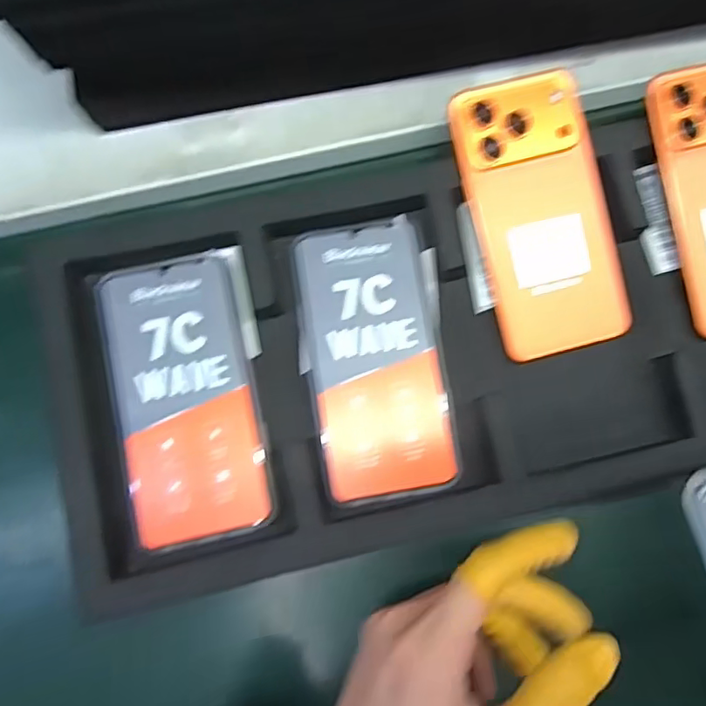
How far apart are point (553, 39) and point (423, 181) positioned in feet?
0.507

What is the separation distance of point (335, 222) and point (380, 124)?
74mm

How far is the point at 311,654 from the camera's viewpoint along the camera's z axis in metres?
0.338

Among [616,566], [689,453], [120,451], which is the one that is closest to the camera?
[689,453]

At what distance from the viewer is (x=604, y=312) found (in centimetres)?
32.6

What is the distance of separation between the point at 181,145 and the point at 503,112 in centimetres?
20.2

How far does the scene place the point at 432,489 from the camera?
1.046 feet

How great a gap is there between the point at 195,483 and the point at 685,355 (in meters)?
0.295

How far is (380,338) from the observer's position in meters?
0.335

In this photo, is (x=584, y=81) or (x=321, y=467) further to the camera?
(x=584, y=81)

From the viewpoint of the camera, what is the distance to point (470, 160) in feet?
1.074

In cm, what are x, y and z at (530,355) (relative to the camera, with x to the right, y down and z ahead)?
(10.8, 0.2, 32.9)

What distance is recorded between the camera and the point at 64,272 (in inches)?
13.58

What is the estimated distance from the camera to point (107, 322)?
0.348m

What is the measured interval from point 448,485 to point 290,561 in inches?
3.83

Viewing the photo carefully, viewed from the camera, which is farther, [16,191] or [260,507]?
[16,191]

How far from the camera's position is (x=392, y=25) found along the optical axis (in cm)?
39.6

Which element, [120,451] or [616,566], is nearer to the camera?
[120,451]

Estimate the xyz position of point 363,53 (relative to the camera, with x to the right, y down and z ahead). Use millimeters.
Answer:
(9, -212, 405)

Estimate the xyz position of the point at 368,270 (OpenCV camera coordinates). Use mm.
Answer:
(10, -50, 343)

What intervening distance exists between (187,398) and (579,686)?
24.8 cm

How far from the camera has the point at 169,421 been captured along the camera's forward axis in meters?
0.333

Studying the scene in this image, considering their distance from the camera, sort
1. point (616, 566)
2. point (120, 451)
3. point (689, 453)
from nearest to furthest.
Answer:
point (689, 453) < point (120, 451) < point (616, 566)
